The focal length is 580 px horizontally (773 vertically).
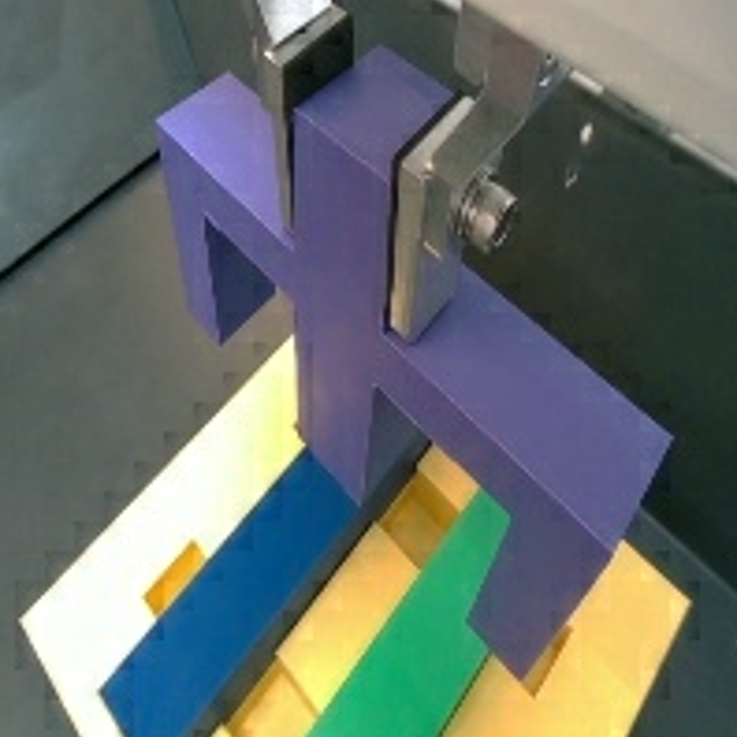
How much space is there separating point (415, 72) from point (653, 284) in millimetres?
226

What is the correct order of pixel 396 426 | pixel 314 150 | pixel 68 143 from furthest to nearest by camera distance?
pixel 68 143, pixel 396 426, pixel 314 150

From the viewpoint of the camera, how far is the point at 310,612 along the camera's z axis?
0.911 ft

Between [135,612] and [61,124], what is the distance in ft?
1.099

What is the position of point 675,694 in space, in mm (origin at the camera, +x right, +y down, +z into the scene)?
(165, 132, 320)

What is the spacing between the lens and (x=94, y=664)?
0.864 ft

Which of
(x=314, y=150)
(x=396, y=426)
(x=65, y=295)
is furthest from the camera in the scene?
(x=65, y=295)

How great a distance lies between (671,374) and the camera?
1.083 ft

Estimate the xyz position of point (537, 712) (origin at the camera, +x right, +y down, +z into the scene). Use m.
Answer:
(0.075, 0.115, 0.262)

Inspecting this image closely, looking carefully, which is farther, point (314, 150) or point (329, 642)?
point (329, 642)

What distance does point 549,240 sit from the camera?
35.2 centimetres

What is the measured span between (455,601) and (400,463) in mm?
57

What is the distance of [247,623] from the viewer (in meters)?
0.249

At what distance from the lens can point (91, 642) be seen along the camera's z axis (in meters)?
0.268

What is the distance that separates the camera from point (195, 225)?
0.193 metres

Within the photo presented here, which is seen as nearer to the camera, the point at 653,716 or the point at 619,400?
the point at 619,400

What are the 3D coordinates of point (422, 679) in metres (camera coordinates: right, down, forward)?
(0.022, 0.097, 0.242)

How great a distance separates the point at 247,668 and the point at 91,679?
0.252 ft

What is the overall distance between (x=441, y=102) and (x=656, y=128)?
0.201 m

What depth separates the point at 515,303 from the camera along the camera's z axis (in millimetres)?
385

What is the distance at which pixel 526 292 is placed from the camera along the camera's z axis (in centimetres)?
37.7

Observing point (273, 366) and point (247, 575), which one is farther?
point (273, 366)

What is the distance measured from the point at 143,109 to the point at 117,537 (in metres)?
0.320
